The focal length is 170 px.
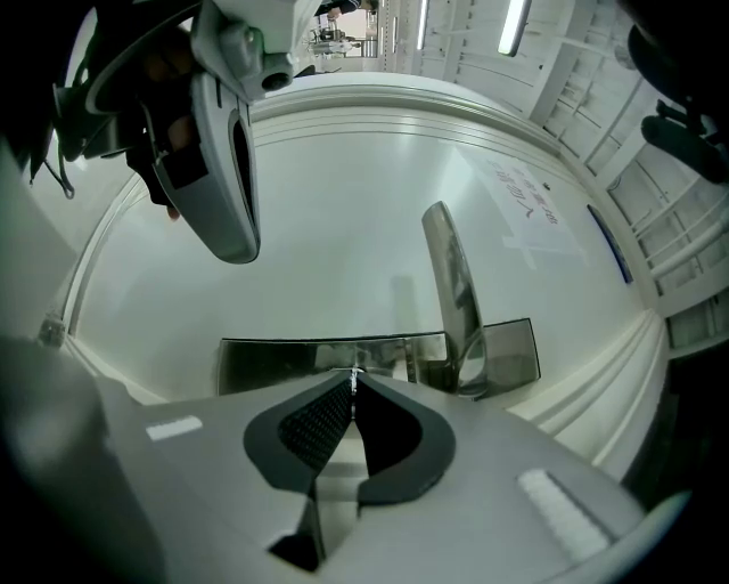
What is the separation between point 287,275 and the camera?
0.569ft

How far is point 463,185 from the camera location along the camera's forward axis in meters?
0.241

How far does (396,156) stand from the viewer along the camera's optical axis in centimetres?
27.0

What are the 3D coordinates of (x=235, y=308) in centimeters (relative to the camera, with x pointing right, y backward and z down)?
(-13.5, -15.8, 2.2)

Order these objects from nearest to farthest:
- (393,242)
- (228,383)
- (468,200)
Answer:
(228,383) → (393,242) → (468,200)

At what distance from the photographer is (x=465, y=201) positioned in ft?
0.736

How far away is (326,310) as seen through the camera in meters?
0.159

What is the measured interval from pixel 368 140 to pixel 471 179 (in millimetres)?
221

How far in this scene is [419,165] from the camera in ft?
0.848

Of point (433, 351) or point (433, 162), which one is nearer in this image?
point (433, 351)

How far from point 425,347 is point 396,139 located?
16.14 inches

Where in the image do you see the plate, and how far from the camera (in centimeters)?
(273, 363), 13.4 centimeters

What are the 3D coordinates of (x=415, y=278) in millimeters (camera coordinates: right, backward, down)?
(54, -172, -9)

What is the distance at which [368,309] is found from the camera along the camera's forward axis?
0.523 feet

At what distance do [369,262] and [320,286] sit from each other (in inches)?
2.22

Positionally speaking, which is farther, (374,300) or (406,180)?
(406,180)

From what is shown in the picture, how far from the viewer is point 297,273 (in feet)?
0.573

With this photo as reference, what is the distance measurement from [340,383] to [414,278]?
0.401 feet

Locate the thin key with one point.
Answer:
(353, 374)
